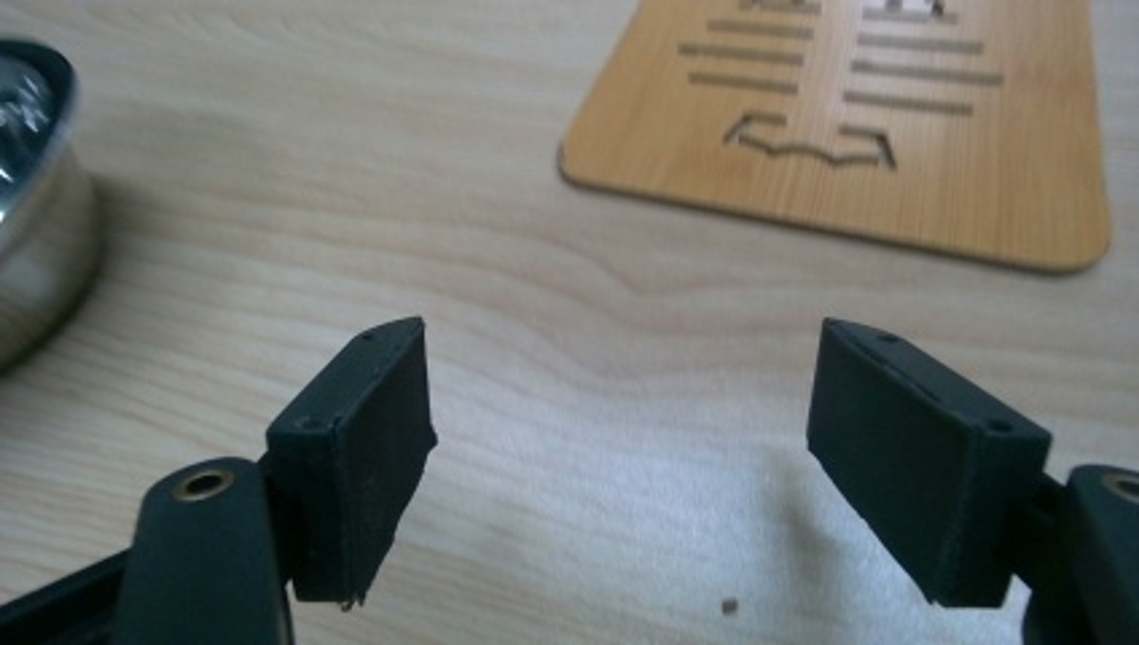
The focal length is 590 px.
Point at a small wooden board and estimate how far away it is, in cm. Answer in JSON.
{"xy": [885, 119], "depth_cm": 16.8}
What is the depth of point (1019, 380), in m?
0.126
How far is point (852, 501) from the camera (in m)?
0.088
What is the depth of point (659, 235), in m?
0.160
